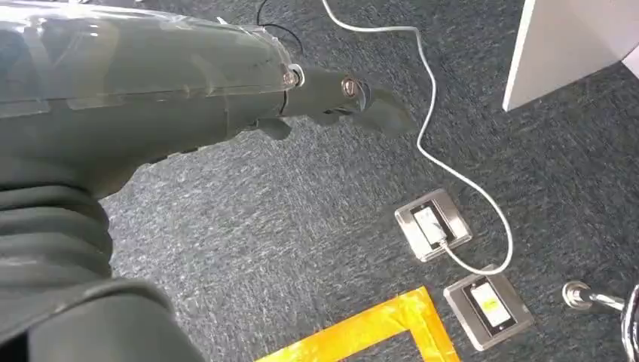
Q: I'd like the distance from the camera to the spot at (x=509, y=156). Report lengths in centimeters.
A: 61.8 cm
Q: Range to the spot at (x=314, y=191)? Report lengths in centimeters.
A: 67.4 cm
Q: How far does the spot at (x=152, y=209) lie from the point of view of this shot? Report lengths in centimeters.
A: 73.7 cm
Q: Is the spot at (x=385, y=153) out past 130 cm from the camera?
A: nope
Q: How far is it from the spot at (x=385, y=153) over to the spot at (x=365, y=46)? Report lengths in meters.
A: 0.278 m
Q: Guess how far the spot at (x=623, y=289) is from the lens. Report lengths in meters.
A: 0.519 m
